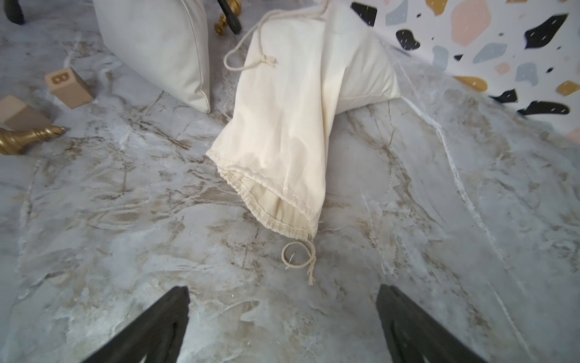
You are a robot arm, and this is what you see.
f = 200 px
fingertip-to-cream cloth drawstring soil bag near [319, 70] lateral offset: Right 3.3 centimetres.
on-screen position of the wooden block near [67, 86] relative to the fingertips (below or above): Above.
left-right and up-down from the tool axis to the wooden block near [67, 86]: Left 27.4 centimetres, up 7.3 centimetres.
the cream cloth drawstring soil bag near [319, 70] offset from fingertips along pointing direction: 17.3 centimetres.
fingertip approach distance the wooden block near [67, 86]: 20.9 centimetres.
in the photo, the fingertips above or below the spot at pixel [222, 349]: Above.
